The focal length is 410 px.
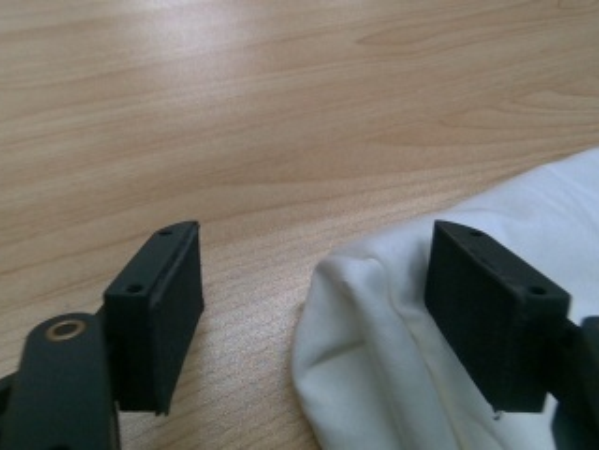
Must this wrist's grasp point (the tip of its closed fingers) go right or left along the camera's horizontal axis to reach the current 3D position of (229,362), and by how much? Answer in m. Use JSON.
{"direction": "left", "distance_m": 0.023}

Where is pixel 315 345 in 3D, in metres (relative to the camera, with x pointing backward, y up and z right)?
(-0.091, -0.027, 0.003)

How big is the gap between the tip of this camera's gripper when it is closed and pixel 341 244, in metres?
0.018

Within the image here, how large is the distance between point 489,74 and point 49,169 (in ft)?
0.602

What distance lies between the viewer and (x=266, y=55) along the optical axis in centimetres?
17.3

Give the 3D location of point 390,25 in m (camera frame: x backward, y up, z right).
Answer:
(-0.195, 0.095, 0.043)

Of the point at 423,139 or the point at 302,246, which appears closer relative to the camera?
the point at 302,246

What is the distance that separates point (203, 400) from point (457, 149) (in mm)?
126

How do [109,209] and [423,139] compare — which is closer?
[109,209]

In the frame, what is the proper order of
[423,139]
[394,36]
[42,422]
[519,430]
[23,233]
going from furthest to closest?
[394,36] → [423,139] → [23,233] → [519,430] → [42,422]

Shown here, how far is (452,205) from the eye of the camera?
0.145m

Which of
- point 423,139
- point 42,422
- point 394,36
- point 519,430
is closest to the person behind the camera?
point 42,422

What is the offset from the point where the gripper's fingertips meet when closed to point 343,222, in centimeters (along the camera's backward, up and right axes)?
(-2.2, 0.8, 1.0)

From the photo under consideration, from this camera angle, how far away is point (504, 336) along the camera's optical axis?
0.073 m

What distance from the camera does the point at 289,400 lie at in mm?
104

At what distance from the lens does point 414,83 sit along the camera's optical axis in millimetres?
175

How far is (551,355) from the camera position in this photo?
7.0cm

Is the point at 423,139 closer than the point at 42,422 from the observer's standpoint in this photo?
No

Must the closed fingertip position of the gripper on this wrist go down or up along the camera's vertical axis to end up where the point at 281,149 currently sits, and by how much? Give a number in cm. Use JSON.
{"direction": "up", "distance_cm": 3.5}

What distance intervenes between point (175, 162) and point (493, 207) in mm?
104

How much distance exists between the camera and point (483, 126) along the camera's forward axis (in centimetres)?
16.7

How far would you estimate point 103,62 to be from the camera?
0.521ft

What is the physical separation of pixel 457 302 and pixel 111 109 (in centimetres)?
13.3

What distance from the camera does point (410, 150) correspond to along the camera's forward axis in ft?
0.511

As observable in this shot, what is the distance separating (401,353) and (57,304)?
0.303ft

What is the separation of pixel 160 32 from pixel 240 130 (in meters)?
0.065

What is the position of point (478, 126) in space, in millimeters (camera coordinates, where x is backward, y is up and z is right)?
(-167, 40, 72)
